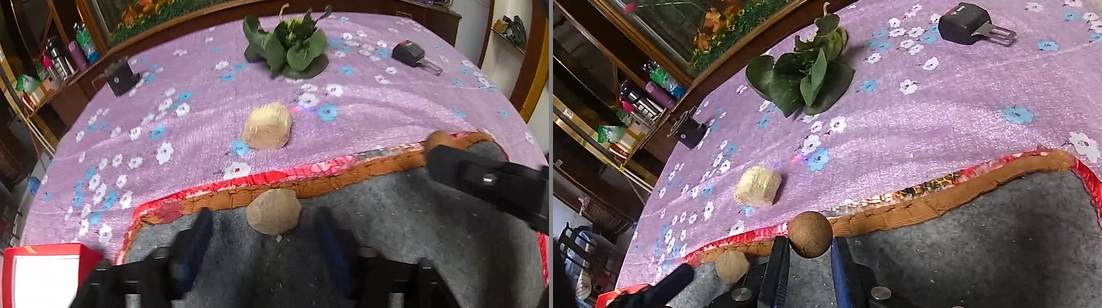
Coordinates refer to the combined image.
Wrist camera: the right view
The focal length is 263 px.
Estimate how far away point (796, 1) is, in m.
0.995
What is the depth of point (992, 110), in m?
0.151
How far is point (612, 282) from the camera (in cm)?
245.1
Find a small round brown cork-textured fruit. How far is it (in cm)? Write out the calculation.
Position in the image: (810, 235)
Edge pixels: (801, 213), (820, 255)
Size in the image = sqrt((820 - 801)^2 + (255 - 213)^2) = 46 px
Physical size: about 2.3 cm
Depth = focal length * physical size / size in the image = 263 * 2.3 / 46 = 13.2 cm
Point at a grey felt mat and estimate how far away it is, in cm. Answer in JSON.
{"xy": [993, 267], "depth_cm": 10.2}
